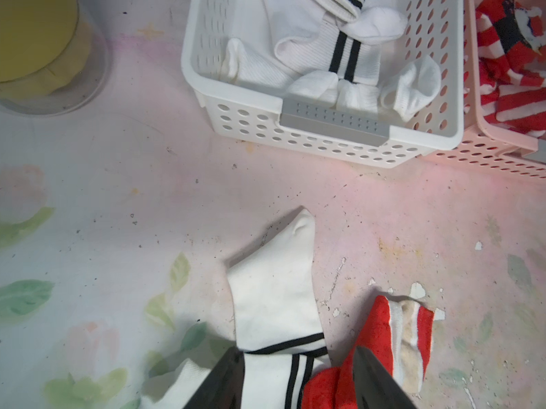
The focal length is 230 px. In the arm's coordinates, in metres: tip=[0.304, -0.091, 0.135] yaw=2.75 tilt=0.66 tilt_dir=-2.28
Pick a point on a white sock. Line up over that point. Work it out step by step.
White sock: at (273, 293)
Spot straight below the gripper: (268, 298)
Error right in the picture ≈ 0.005 m
Error up in the picture ≈ 0.004 m
Picture right, in the arm's axes = (cos(yaw), sin(yaw)) = (cos(2.75), sin(2.75)) = (-0.924, 0.382)
Picture up, in the arm's axes = (-sin(yaw), cos(yaw)) = (-0.382, -0.924)
Move = error right × picture right + error up × picture up = 0.005 × (-0.924, 0.382) + 0.004 × (-0.382, -0.924) = (-0.006, -0.002) m
Goal = tip + move = (0.304, -0.091) + (-0.006, -0.002) = (0.298, -0.093) m
Distance to move = √((-0.006)² + (-0.002)²) = 0.006 m
Lined up before moving (within 0.02 m)? 0.006 < 0.02, so yes
